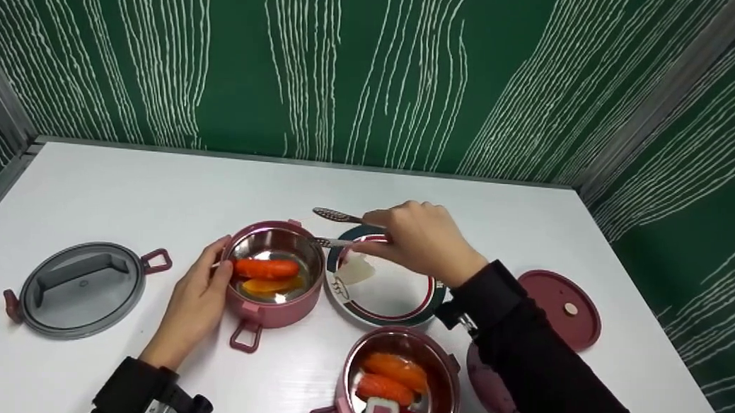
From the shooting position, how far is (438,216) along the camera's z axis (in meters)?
0.453

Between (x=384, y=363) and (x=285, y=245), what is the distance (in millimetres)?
217

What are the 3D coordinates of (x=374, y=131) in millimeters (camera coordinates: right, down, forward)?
(15, -152, 763)

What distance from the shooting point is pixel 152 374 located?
1.206ft

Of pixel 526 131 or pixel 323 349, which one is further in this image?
pixel 526 131

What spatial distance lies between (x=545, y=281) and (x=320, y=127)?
0.508 meters

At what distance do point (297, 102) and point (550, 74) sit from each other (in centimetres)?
46.5

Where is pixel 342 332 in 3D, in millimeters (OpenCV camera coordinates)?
(-37, 184, 538)

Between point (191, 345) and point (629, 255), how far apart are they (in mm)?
865

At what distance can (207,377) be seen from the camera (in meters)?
0.458

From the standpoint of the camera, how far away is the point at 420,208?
453mm

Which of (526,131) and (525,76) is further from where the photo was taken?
(526,131)

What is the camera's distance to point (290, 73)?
653mm

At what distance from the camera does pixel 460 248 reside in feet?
1.382

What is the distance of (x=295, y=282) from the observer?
1.833ft

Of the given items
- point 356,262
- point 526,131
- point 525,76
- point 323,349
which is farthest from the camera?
point 526,131

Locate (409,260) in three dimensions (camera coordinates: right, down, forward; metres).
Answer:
(0.049, 0.064, 0.441)

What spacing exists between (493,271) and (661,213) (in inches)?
22.03

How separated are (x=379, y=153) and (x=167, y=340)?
547 mm

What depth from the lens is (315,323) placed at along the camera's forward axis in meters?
0.540

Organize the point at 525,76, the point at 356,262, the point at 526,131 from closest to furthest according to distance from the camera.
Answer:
the point at 356,262 → the point at 525,76 → the point at 526,131

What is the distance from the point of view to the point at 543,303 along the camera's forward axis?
2.101 ft
